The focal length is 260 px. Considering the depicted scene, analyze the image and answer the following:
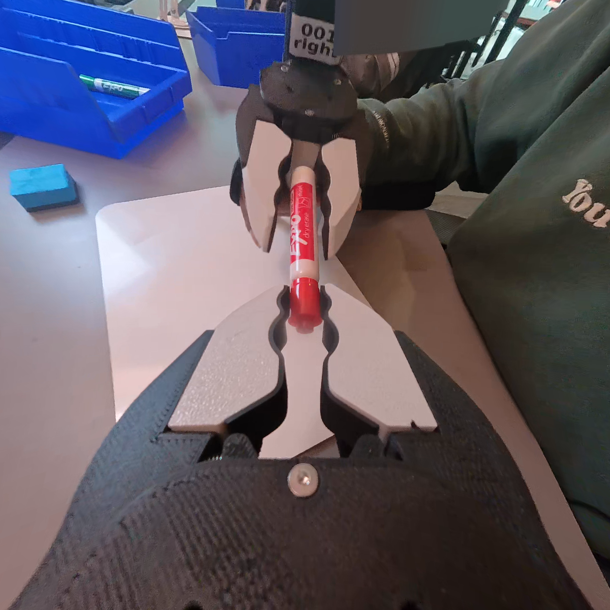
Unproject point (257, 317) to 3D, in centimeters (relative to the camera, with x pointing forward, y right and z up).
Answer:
(10.1, -1.9, -0.5)

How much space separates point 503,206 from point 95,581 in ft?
1.12

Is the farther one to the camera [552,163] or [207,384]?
[552,163]

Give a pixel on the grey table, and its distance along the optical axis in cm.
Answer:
(49, 330), 21.0 cm

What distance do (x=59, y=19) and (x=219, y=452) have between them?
0.68 m

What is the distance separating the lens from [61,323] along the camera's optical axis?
215 mm

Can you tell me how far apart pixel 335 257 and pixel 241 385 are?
0.24 meters

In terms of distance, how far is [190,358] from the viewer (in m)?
0.08

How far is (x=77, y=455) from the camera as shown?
0.17m

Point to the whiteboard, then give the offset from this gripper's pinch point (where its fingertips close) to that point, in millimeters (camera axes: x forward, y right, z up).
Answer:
[181,264], offset (119, -127, 33)

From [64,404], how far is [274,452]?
0.505 feet

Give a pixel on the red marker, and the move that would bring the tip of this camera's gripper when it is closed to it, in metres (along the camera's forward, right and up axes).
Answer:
(302,227), offset (0.011, -0.001, 0.038)

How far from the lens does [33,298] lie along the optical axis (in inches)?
8.80

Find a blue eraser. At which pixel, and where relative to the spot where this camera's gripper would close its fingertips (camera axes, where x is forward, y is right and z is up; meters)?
[41, 186], offset (0.127, -0.279, 0.117)

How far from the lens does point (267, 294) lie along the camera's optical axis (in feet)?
0.38

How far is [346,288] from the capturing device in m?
0.27

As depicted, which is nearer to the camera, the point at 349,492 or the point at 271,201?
the point at 349,492

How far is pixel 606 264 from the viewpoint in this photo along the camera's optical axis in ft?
0.57

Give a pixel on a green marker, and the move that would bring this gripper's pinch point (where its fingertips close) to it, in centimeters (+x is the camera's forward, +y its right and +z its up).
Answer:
(112, 87), offset (28.2, -32.1, 35.4)

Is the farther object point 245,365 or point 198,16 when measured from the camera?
point 198,16

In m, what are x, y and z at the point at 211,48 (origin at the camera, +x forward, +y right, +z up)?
(0.513, -0.187, 0.514)

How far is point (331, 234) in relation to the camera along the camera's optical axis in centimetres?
16.7

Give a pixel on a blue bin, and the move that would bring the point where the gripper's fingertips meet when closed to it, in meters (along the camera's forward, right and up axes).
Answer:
(82, 115), offset (0.159, -0.263, 0.215)
